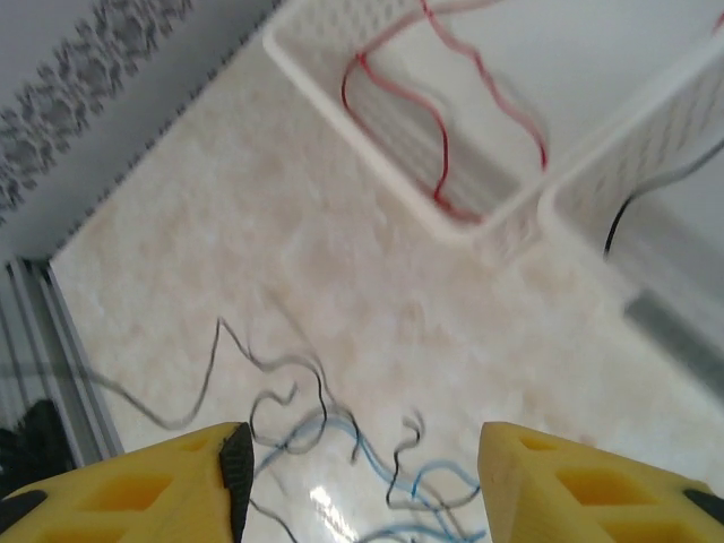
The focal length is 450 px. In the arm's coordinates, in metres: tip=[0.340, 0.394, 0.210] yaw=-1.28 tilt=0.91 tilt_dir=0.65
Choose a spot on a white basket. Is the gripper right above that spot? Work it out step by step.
White basket: at (579, 59)
Going straight down, the gripper lands at: (502, 449)
Gap right in the picture ~ 0.086 m
Gap up in the picture ~ 0.259 m
Picture right, in the arm's axes = (cos(yaw), sin(yaw)) = (cos(-1.28), sin(-1.28)) = (0.287, -0.958)
Picture up, in the arm's axes = (-sin(yaw), cos(yaw)) = (0.958, 0.287)
Move = gap right * picture right + gap up * picture up = 0.086 * (0.287, -0.958) + 0.259 * (0.958, 0.287) = (0.273, -0.008) m
New position = tip + move = (0.340, 0.394) + (0.273, -0.008) = (0.613, 0.386) m
Length of the move = sqrt(0.273**2 + (-0.008)**2) = 0.273 m
Lined up (within 0.02 m)? 0.273 >= 0.02, so no
